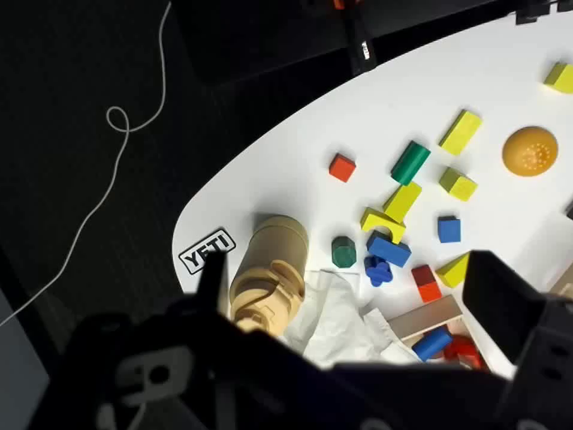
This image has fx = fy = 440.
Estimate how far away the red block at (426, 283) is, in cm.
65.4
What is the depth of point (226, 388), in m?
0.096
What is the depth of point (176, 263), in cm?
75.2
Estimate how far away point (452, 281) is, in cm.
68.8
